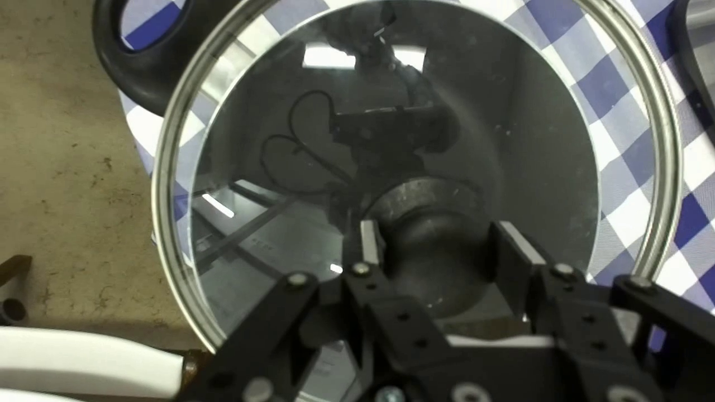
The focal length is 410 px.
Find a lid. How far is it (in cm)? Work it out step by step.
Location: (465, 110)
Edge pixels: (154, 180), (678, 143)
Span in pixels = sqrt((678 - 154)^2 + (180 - 143)^2) = 525 px
True span: about 24.0 cm
Depth = focal length * true span / span in pixels = 410 * 24.0 / 525 = 18.7 cm
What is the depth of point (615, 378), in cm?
7.7
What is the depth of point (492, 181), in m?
0.190
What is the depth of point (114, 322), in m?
1.028
